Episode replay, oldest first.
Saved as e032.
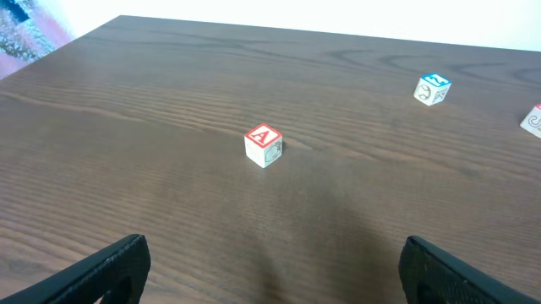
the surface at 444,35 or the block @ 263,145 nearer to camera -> The block @ 263,145
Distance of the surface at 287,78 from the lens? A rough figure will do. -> About 43 cm
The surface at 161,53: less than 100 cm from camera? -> Yes
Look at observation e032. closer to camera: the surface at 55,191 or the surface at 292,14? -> The surface at 55,191
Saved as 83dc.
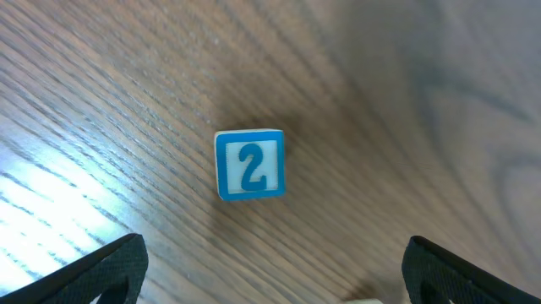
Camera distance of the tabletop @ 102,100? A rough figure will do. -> About 13 cm
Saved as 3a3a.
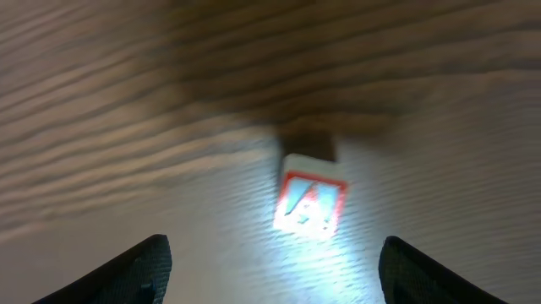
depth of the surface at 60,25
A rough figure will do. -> About 15 cm
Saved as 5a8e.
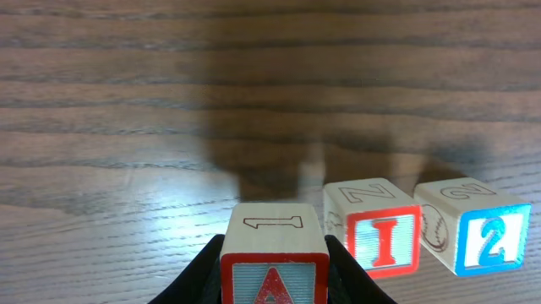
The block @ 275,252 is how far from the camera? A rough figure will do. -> About 7 cm
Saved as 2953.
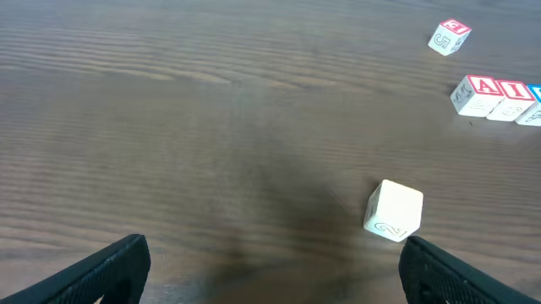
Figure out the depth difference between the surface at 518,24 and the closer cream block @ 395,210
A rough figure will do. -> About 23 cm
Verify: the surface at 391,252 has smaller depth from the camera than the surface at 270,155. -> Yes
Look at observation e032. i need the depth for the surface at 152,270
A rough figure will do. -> About 22 cm
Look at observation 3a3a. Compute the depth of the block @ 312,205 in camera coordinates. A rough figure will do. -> About 13 cm
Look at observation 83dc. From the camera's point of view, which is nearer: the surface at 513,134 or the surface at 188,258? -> The surface at 188,258
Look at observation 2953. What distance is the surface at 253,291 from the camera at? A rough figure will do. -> About 18 cm
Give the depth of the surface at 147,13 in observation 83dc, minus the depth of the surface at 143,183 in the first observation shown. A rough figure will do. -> -15 cm
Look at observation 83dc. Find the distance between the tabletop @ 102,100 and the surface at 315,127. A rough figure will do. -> About 11 cm
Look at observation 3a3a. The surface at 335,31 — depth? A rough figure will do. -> About 14 cm
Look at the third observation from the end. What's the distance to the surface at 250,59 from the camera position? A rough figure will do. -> About 14 cm
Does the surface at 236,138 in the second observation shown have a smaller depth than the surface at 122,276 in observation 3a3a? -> No
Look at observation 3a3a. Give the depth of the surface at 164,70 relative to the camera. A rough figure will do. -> About 15 cm
